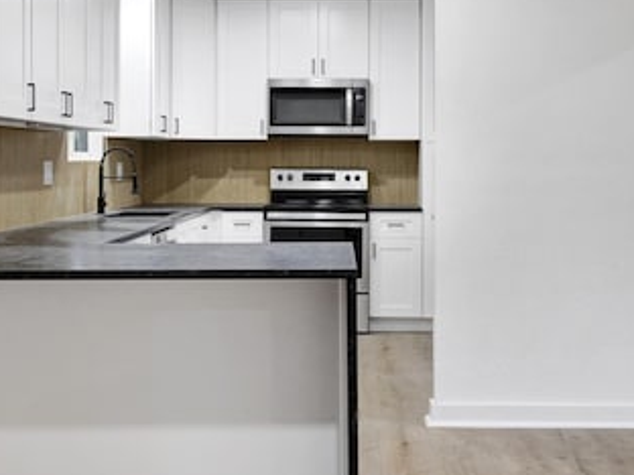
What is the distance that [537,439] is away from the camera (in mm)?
3729

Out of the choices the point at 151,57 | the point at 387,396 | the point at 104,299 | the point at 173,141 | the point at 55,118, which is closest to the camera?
the point at 104,299

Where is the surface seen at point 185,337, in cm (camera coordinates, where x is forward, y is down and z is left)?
(269, 30, 39)

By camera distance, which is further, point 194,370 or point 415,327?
point 415,327

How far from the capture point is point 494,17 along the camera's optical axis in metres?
3.76

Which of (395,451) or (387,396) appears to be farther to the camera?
(387,396)

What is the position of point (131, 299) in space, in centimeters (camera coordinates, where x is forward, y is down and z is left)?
(267, 18, 56)

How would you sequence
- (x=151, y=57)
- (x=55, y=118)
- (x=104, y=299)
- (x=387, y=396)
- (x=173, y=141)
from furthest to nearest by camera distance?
(x=173, y=141), (x=151, y=57), (x=387, y=396), (x=55, y=118), (x=104, y=299)

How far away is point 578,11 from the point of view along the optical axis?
3.75 metres

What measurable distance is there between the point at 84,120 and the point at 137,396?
163 centimetres

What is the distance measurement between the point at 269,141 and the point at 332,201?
681 millimetres

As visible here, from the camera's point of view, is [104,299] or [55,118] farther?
[55,118]

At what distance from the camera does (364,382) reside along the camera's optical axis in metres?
4.65

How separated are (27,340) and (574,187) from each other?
233 cm

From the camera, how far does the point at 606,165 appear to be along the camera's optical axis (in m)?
3.80

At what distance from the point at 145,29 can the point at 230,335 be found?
10.4ft

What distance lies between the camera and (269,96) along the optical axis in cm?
604

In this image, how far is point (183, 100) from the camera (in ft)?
19.7

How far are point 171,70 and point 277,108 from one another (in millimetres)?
763

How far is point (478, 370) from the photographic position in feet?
12.8

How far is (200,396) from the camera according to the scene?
8.87ft

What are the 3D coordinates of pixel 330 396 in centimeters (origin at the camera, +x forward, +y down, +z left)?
(270, 47, -4)

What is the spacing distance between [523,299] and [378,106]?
2513 mm
